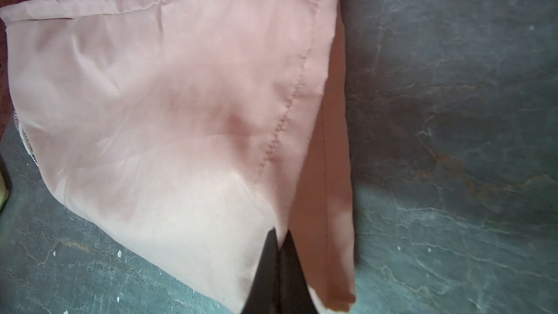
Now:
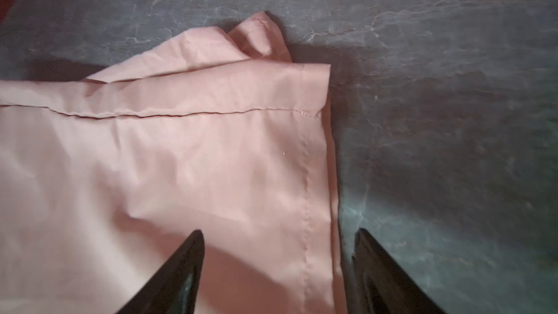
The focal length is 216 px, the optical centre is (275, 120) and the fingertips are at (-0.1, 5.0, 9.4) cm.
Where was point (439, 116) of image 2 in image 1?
out of view
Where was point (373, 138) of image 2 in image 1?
[383, 7]
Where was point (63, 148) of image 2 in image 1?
[116, 41]
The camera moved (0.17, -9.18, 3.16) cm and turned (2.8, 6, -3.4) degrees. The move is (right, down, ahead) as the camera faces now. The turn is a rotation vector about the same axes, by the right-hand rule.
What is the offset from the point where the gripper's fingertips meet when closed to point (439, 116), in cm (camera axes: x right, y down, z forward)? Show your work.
In image 1: out of view, so can't triangulate
Estimated depth ~ 16.3 cm
Right of the camera = (x - centre x) * depth / focal length = (439 - 275) * 16.3 / 216 = 12.4 cm
Down from the camera = (y - centre y) * depth / focal length = (116 - 120) * 16.3 / 216 = -0.3 cm
From the fingertips = (right, down, depth) - fingertips = (12.4, -0.3, 16.3) - (-0.1, 5.0, 9.4) = (12.5, -5.3, 6.9) cm
Would the fingertips close on that exact spot? no
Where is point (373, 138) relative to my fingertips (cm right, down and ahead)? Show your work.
In image 1: (383, 7)
Lens distortion: small, but non-square pixels can throw off triangulation
Estimated depth ~ 17.3 cm
Right of the camera = (x - centre x) * depth / focal length = (373 - 275) * 17.3 / 216 = 7.8 cm
Down from the camera = (y - centre y) * depth / focal length = (138 - 120) * 17.3 / 216 = 1.4 cm
From the fingertips = (right, down, depth) - fingertips = (7.8, 1.4, 17.3) - (-0.1, 5.0, 9.4) = (7.9, -3.6, 7.9) cm
Would the fingertips close on that exact spot? no
